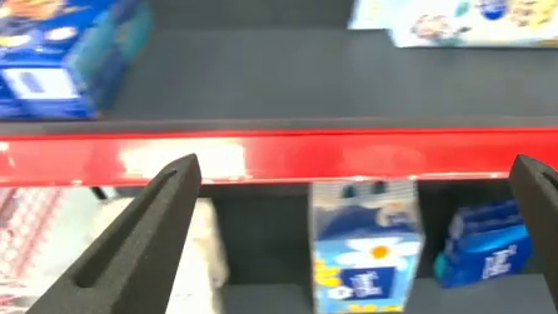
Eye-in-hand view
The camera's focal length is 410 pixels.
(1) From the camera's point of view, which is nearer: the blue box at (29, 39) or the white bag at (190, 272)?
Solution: The nearer one is the blue box.
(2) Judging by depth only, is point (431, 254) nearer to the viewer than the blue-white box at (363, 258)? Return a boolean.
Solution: False
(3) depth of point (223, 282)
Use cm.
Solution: It's about 65.3 cm away.
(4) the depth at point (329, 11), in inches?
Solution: Estimated at 16.6 in.
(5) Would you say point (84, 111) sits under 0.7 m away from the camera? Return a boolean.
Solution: True
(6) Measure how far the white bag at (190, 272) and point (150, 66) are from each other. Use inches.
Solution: Around 10.3 in, point to point.
